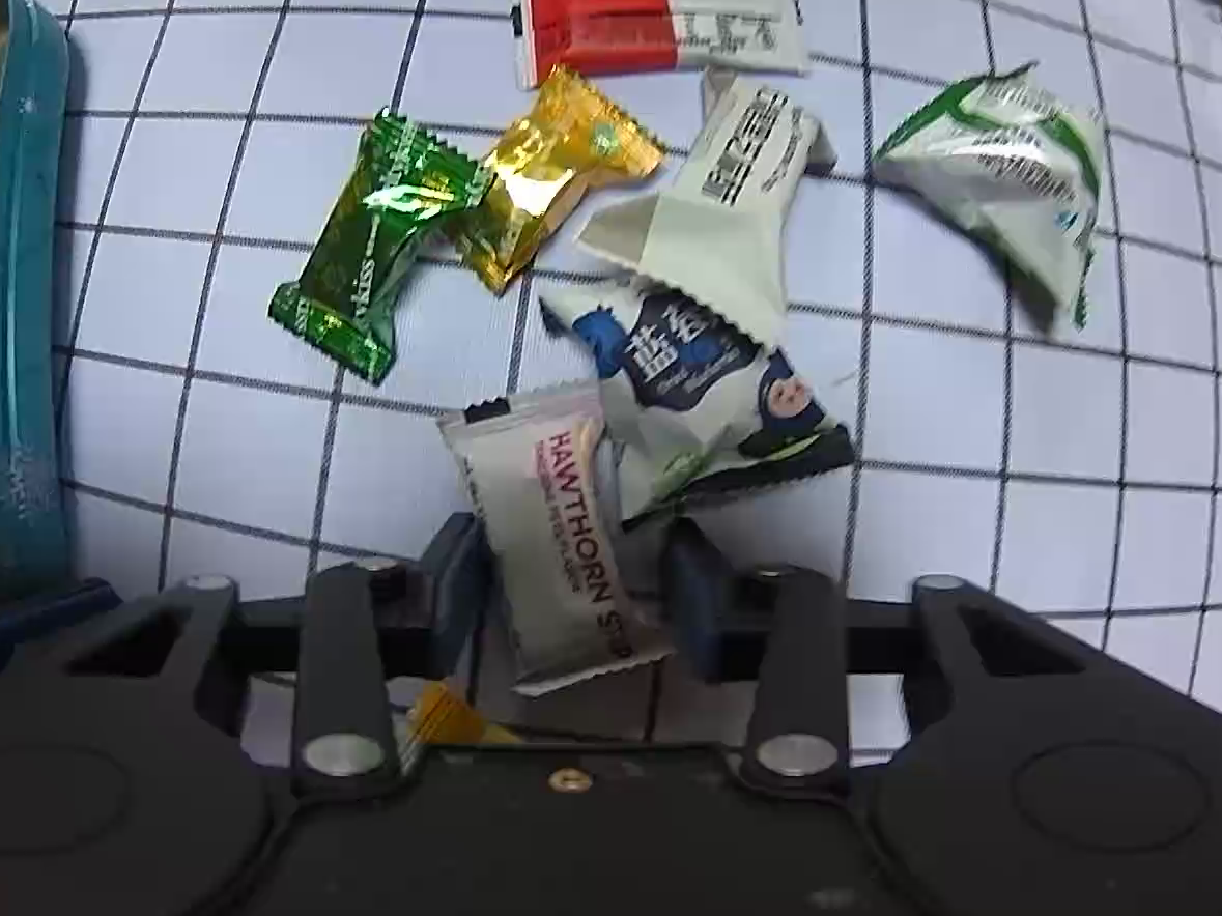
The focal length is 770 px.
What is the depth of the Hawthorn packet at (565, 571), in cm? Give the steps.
Real size ≈ 6.3 cm
Opposite edges: (515, 396), (596, 675)
Size in pixels = √((596 - 515)² + (675 - 396)²) = 291 px
Depth = focal length × real size / size in pixels = 770 × 6.3 / 291 = 16.7 cm
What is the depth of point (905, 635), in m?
0.082
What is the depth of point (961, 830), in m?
0.043
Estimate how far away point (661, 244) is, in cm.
14.1
